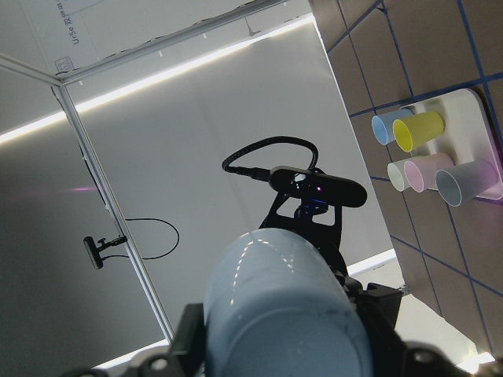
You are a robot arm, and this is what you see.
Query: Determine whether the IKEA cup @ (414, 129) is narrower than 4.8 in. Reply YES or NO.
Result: YES
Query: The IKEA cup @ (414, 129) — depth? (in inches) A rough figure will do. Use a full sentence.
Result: In this image, the depth of the IKEA cup @ (414, 129) is roughly 30 in.
